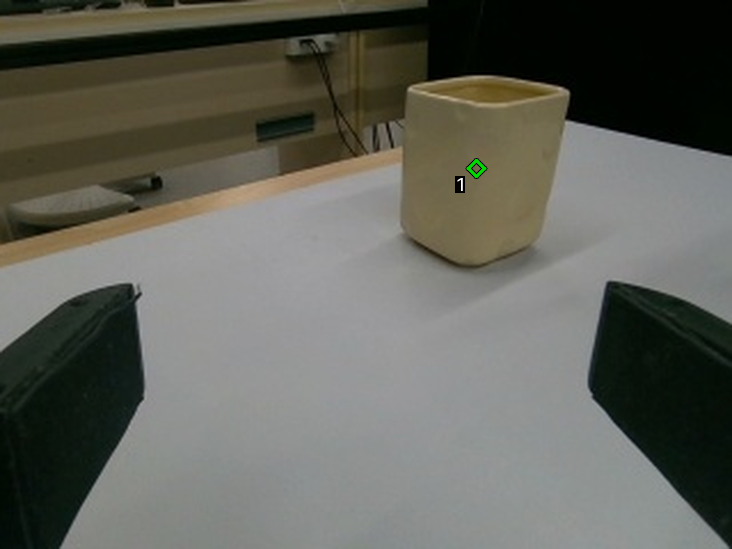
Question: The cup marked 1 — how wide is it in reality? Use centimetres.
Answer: Roughly 10.0 centimeters

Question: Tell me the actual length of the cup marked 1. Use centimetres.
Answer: Roughly 14.0 centimeters

